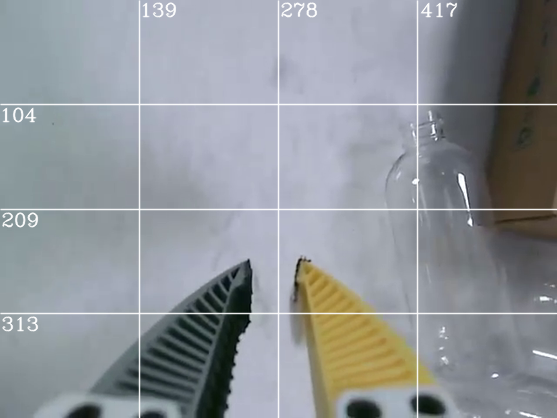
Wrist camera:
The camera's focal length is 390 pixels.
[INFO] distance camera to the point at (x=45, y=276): 18.1 centimetres
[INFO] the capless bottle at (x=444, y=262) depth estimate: 18.8 centimetres
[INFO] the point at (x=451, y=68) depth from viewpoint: 19.7 centimetres
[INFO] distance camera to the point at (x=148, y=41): 19.2 centimetres
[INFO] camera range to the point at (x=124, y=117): 18.8 centimetres
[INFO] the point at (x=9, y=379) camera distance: 17.6 centimetres
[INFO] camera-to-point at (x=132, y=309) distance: 18.1 centimetres
